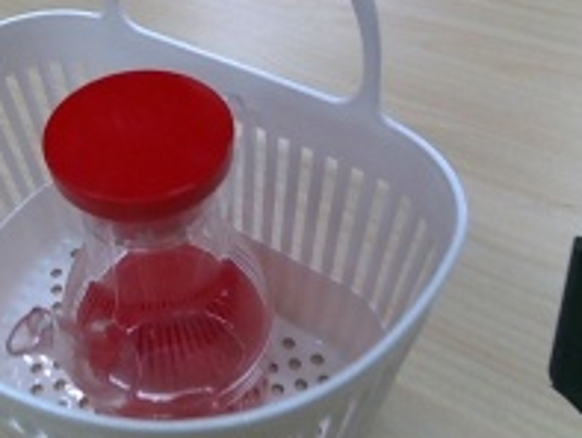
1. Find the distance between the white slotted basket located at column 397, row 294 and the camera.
19.7 cm.
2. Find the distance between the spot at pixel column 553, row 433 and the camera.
22.8 cm.
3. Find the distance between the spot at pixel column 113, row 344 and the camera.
16.3 cm.
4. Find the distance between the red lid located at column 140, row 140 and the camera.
13.9 cm.
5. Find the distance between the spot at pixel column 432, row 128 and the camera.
32.4 cm.
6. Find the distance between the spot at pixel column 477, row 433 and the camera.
22.6 cm.
